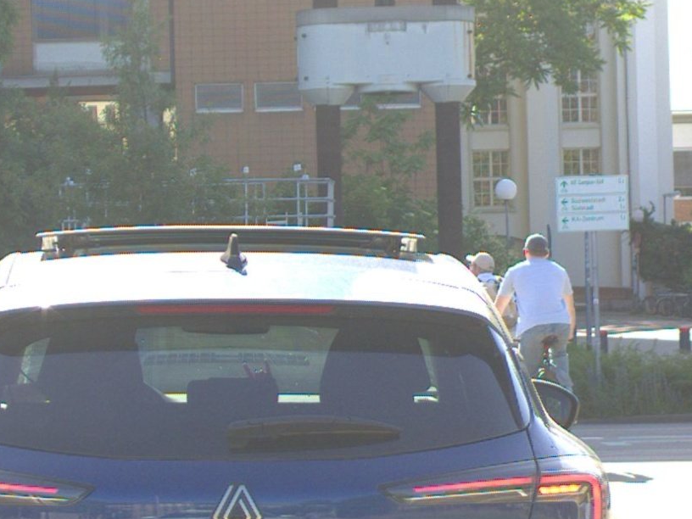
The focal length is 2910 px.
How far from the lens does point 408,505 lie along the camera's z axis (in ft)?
18.8

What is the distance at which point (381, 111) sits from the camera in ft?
221

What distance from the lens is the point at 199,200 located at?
41035 millimetres

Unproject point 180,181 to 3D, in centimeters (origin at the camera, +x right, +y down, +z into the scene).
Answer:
(-234, -108, 4104)

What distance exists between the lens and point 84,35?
79.7 m

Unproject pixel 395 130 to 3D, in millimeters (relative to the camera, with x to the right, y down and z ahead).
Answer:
(1144, -2956, 67041)

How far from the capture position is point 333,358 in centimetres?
593

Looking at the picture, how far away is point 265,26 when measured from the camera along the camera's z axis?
79.6 meters

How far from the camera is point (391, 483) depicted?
577 centimetres

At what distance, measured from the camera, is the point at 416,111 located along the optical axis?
6696 cm

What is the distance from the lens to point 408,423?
5.82 m
